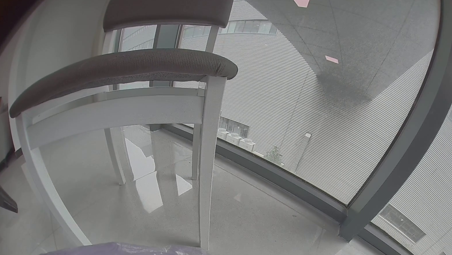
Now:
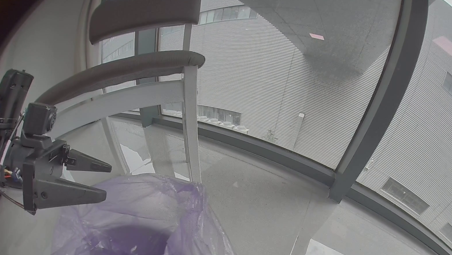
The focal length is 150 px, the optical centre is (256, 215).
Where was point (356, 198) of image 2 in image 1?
[366, 237]
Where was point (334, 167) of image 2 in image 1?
[346, 202]
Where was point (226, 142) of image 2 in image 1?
[235, 160]
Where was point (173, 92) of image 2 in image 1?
[189, 106]
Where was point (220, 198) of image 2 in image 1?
[225, 228]
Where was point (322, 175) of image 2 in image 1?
[332, 209]
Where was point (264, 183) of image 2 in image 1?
[273, 213]
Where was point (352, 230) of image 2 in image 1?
out of view
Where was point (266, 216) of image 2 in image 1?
[274, 254]
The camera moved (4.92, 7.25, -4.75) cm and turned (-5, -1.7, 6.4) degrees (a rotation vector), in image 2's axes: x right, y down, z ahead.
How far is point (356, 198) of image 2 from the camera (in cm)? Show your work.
Same point in image 1: (366, 237)
Lens distortion: too large to triangulate
Depth by eye ≈ 67.3 cm
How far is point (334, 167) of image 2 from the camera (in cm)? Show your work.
Same point in image 1: (346, 202)
Lens distortion: too large to triangulate
Depth by eye ≈ 72.3 cm
